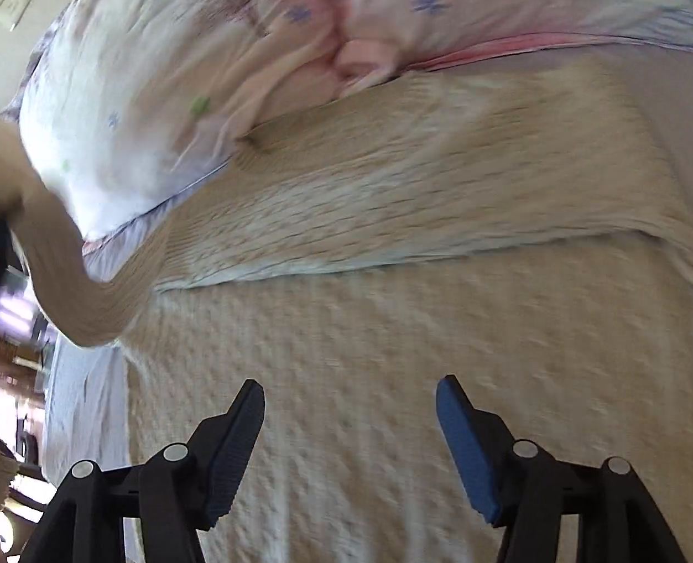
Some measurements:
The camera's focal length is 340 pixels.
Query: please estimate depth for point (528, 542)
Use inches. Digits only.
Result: 1.7
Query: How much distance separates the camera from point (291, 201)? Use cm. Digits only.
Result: 27.7
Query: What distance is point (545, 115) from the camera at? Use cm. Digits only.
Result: 19.0
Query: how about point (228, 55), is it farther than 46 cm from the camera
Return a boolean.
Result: False
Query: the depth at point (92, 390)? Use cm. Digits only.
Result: 33.9
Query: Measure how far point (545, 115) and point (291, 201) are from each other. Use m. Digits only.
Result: 0.210
